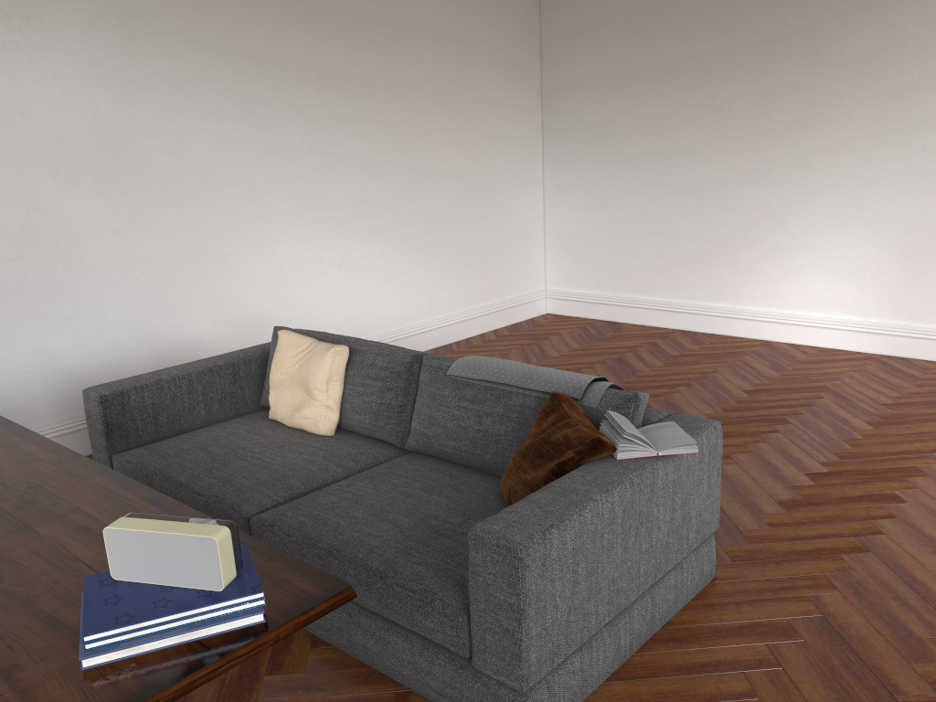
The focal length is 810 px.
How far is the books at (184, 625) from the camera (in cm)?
172.1
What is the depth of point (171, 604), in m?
1.71
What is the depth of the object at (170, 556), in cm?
172.9
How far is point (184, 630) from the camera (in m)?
1.70
